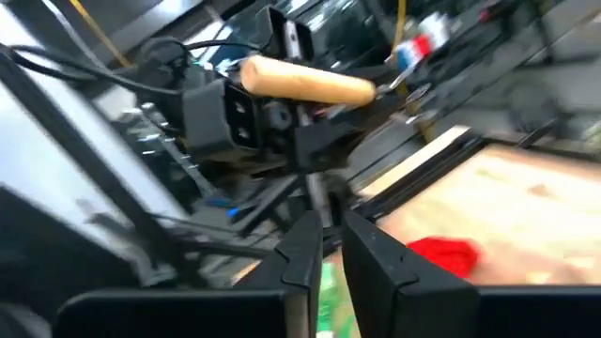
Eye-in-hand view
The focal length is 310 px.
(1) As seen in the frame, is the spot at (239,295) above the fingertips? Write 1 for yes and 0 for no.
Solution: 0
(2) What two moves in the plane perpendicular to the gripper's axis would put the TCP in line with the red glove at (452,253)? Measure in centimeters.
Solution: 20.3 centimeters to the right, then 21.7 centimeters down
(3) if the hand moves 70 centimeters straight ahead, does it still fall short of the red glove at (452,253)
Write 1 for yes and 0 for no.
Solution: 0
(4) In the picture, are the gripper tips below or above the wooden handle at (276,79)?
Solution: Below
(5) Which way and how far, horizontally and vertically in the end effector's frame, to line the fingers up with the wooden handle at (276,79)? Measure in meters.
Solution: 0.026 meters to the left, then 0.044 meters up
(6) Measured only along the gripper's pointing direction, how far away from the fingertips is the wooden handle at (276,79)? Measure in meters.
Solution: Approximately 0.064 meters
